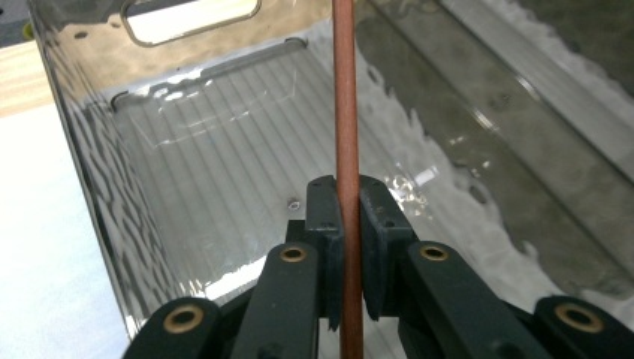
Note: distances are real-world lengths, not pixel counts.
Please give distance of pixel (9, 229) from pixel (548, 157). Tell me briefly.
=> approx 327 mm
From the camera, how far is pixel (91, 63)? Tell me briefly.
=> Approximately 199 mm.
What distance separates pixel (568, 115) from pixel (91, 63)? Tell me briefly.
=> Somewhere around 338 mm.
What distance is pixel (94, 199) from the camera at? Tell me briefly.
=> It's about 111 mm away.
